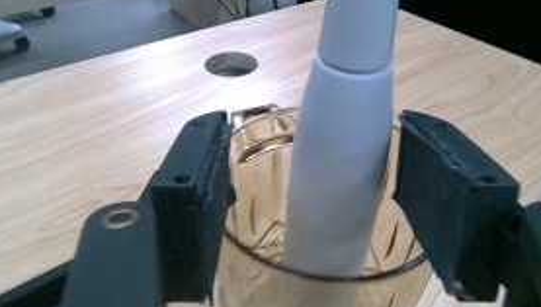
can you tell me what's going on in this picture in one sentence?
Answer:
a black two-fingered gripper is positioned around a tall white object standing in a clear amber container on a light wood-grain desk.
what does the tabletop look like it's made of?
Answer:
light wood or wood-look laminate
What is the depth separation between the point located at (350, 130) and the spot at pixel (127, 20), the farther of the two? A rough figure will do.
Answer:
By about 172 cm.
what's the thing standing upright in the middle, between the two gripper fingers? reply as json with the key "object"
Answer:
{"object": "tall smooth white bottle-like item"}
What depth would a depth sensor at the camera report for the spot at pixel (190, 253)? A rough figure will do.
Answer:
Around 7 cm.
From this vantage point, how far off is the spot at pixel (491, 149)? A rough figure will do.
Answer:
Somewhere near 31 cm.
